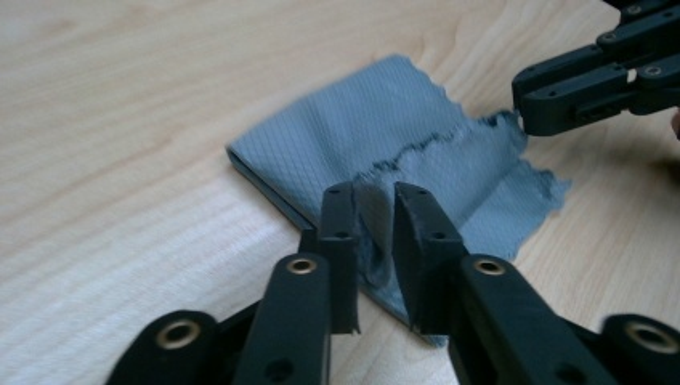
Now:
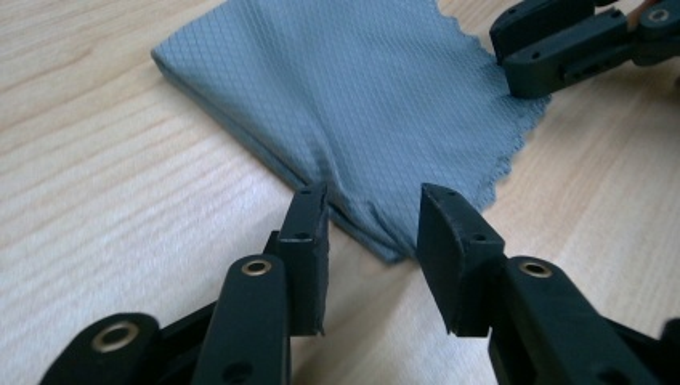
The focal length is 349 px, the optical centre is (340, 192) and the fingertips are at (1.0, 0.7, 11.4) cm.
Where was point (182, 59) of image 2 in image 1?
[257, 156]
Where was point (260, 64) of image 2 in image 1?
[322, 162]
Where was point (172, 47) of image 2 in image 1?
[247, 144]
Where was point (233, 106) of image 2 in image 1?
[300, 199]
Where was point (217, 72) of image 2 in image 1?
[287, 169]
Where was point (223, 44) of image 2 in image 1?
[292, 143]
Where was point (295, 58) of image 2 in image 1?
[345, 155]
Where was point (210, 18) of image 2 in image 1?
[279, 120]
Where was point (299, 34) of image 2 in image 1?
[349, 133]
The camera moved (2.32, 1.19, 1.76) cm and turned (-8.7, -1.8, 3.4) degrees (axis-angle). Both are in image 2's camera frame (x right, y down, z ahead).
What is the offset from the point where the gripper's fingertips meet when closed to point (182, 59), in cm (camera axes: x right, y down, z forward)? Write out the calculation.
Match in image 1: (257, 156)
Lens distortion: small
Without the rotation = (257, 156) rotated by (8.7, 1.8, -3.4) degrees = (263, 106)
Parallax in x = 263 - 182 = 81 px
Pixels from centre = 263 - 340 = -77 px
Depth = (focal length × move right - pixels from centre × move ahead) / parallax = (349 × 2.32 - (-77) × 1.76) / 81 = (809.68 - (-135.52)) / 81 = 945.2 / 81 = 11.7 cm
Right of the camera = (x - centre x) × depth / focal length = (182 - 340) × 11.7 / 349 = -5.3 cm
Down from the camera = (y - centre y) × depth / focal length = (59 - 192) × 11.7 / 349 = -4.5 cm
Offset = (right, down, depth) - fingertips = (-5.3, -4.5, 11.7) - (1.0, 0.7, 11.4) = (-6.3, -5.2, 0.3) cm
Between the fingers? no
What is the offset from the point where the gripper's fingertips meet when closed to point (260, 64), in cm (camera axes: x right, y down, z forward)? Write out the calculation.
Match in image 1: (322, 162)
Lens distortion: small
Without the rotation = (322, 162) rotated by (8.7, 1.8, -3.4) degrees = (329, 108)
Parallax in x = 329 - 260 = 69 px
Pixels from centre = 329 - 340 = -11 px
Depth = (focal length × move right - pixels from centre × move ahead) / parallax = (349 × 2.32 - (-11) × 1.76) / 69 = (809.68 - (-19.36)) / 69 = 829.04 / 69 = 12.0 cm
Right of the camera = (x - centre x) × depth / focal length = (260 - 340) × 12.0 / 349 = -2.8 cm
Down from the camera = (y - centre y) × depth / focal length = (64 - 192) × 12.0 / 349 = -4.4 cm
Offset = (right, down, depth) - fingertips = (-2.8, -4.4, 12.0) - (1.0, 0.7, 11.4) = (-3.8, -5.1, 0.6) cm
Between the fingers? no
